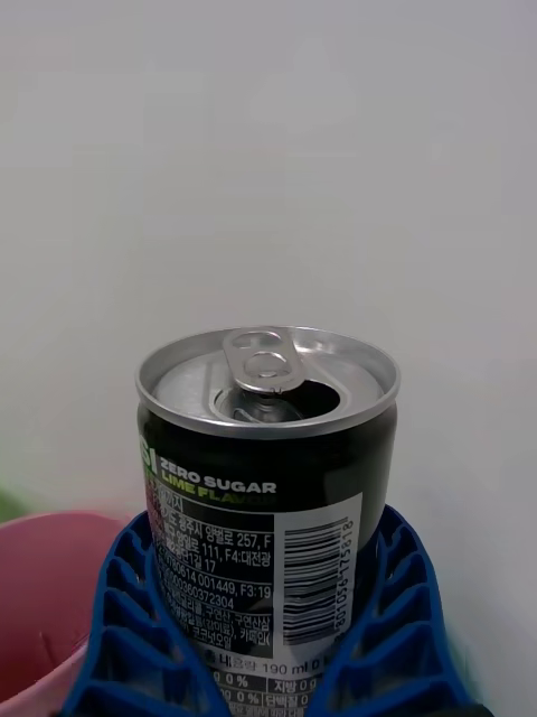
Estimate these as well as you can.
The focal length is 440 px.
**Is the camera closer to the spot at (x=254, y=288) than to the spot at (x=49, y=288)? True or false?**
true

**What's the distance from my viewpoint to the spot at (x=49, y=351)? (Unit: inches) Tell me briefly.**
Maybe 12.5 inches.

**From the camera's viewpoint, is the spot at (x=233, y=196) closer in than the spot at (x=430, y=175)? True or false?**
false

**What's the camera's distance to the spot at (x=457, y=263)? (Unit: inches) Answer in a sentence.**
The spot at (x=457, y=263) sits about 7.7 inches away.

